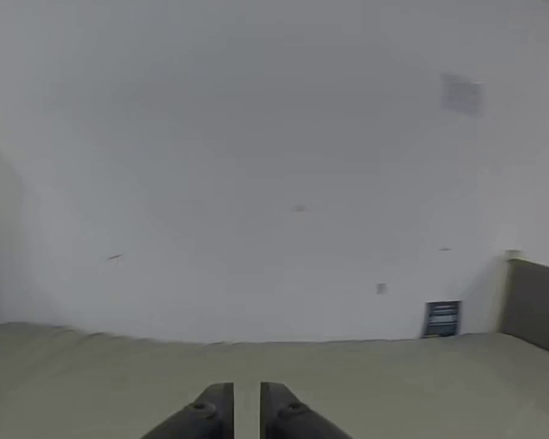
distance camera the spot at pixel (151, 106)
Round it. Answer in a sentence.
I'd say 111 cm.
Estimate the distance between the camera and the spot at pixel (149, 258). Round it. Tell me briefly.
Somewhere near 113 cm.
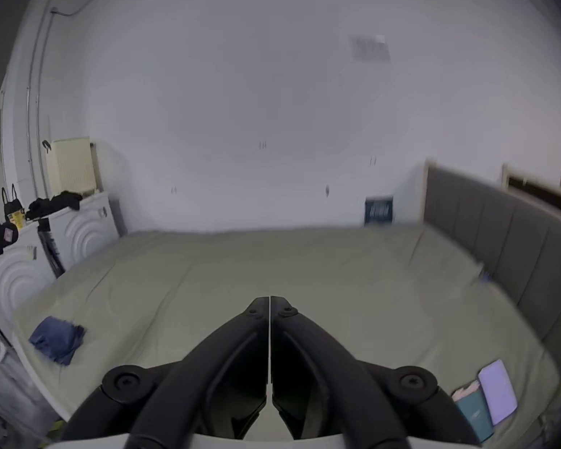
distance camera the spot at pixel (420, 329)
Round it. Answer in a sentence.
I'd say 41 cm.
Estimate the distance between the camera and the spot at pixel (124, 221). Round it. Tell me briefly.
Somewhere near 139 cm.
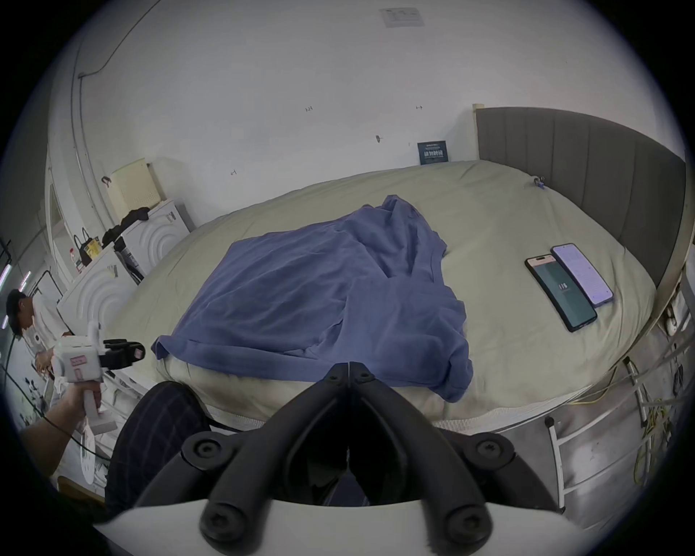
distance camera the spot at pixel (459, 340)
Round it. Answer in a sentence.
I'd say 19 cm.
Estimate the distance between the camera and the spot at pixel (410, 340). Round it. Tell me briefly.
Somewhere near 22 cm.
